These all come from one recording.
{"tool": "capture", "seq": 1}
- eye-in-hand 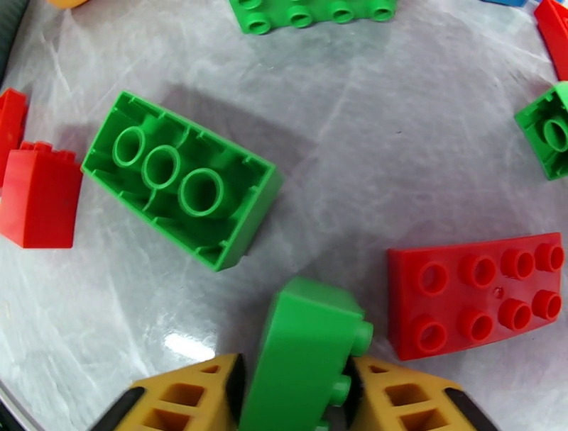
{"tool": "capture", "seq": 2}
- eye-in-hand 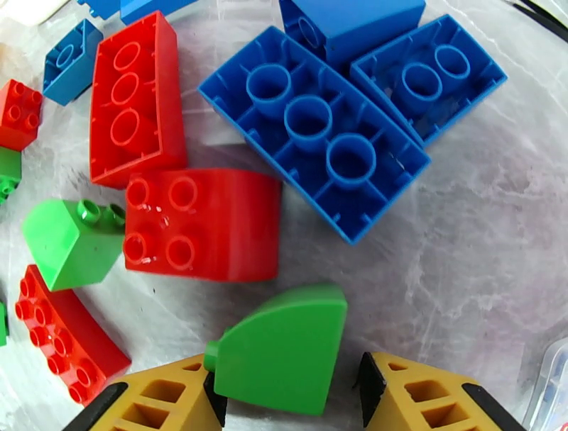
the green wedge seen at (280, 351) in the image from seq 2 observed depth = 6 cm
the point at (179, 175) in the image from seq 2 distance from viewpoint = 8 cm
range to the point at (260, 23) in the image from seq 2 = 10 cm
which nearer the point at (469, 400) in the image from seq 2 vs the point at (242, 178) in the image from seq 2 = the point at (469, 400) in the image from seq 2
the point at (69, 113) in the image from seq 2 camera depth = 11 cm
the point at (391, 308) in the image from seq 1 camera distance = 9 cm
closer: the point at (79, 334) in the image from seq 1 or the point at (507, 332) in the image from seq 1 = the point at (507, 332) in the image from seq 1
